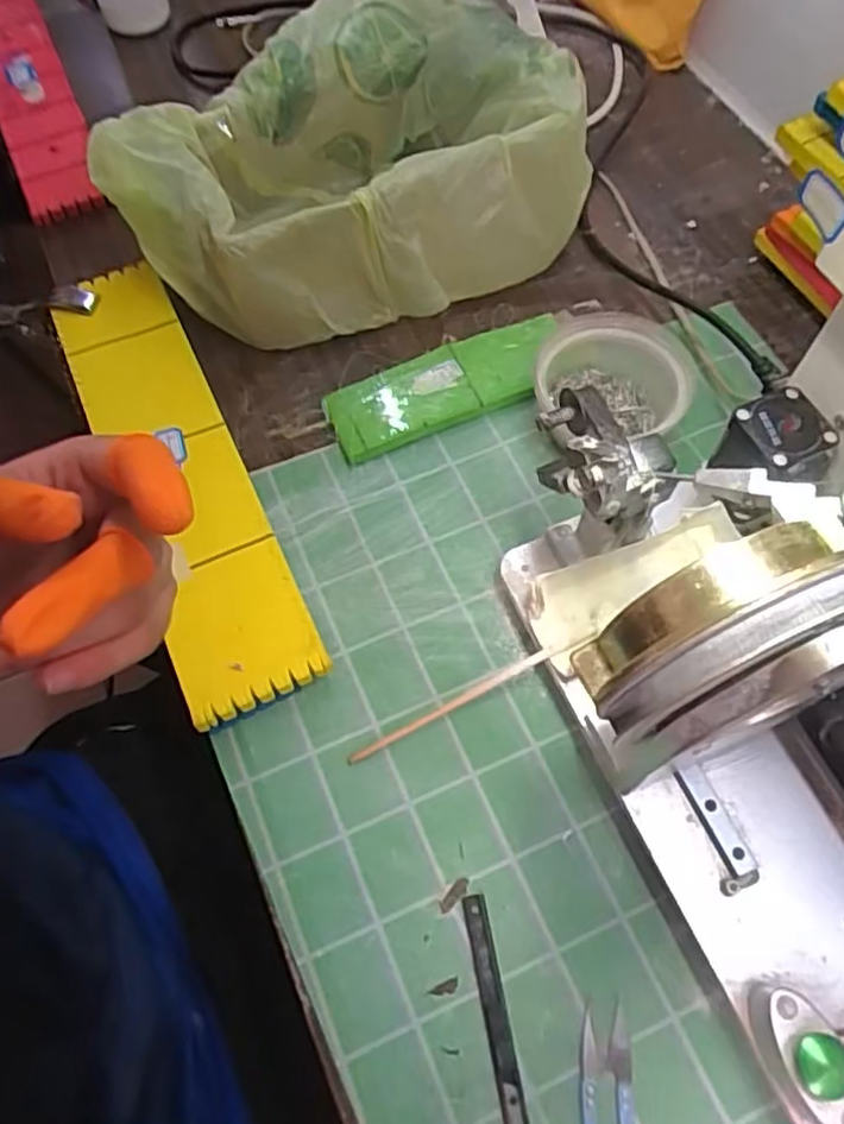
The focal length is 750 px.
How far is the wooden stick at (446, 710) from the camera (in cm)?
42.8
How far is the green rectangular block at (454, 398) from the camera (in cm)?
53.7
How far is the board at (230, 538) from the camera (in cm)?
49.7
